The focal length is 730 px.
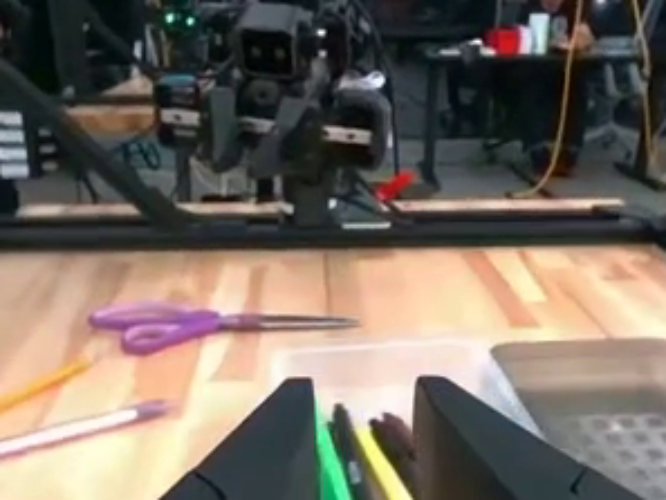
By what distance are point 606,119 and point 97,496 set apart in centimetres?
456.8

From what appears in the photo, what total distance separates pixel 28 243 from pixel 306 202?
0.31 metres

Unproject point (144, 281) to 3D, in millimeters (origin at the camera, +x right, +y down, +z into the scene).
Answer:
(-182, 31, 699)

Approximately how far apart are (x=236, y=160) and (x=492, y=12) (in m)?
3.93

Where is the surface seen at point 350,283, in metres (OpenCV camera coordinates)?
(0.017, 0.033, 0.690)

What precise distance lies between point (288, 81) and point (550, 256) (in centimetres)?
34.4

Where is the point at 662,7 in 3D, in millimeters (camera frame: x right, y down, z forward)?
(1855, -1357, 4230)

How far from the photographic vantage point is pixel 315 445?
0.292ft

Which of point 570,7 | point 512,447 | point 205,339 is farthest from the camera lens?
point 570,7

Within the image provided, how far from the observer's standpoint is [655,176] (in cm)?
448.4

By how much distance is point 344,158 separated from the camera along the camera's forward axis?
608 mm

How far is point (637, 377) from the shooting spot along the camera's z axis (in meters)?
0.48

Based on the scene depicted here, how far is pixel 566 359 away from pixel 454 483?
1.416 ft

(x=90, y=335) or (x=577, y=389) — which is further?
(x=90, y=335)

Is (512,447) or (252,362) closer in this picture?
(512,447)

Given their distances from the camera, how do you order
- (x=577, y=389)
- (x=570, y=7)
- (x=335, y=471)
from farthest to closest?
1. (x=570, y=7)
2. (x=577, y=389)
3. (x=335, y=471)

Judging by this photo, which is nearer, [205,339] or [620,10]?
[205,339]

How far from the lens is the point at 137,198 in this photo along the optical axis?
0.79m

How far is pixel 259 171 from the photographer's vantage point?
0.58 meters

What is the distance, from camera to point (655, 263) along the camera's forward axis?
731mm

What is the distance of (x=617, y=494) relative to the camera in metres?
0.07

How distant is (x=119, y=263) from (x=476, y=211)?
400 millimetres

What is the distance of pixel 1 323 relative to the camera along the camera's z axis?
0.60 meters
